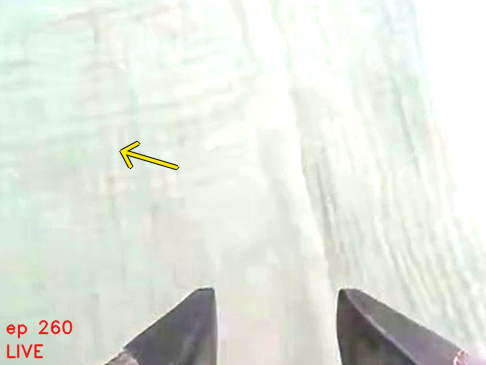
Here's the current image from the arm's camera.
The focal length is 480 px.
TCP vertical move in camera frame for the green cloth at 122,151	up
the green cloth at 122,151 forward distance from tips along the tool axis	85 mm
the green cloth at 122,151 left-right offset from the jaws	left: 52 mm
